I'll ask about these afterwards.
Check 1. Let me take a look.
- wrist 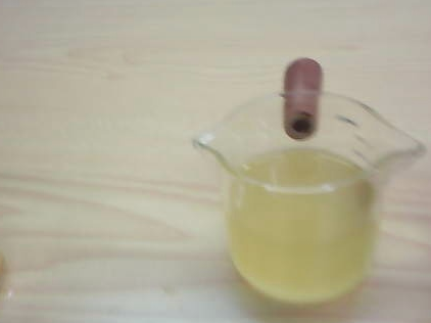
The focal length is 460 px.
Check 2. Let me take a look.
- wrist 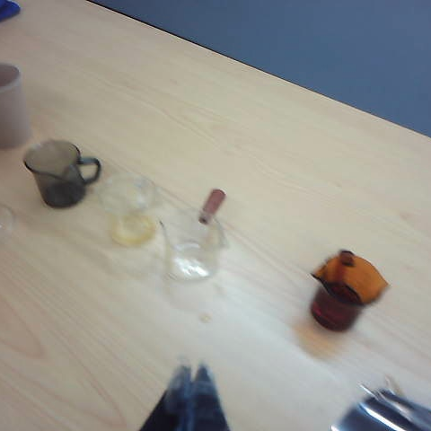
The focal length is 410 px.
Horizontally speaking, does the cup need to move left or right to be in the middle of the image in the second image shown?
right

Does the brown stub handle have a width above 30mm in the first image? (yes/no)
no

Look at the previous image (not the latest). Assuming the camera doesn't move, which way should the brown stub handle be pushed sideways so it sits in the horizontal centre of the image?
left

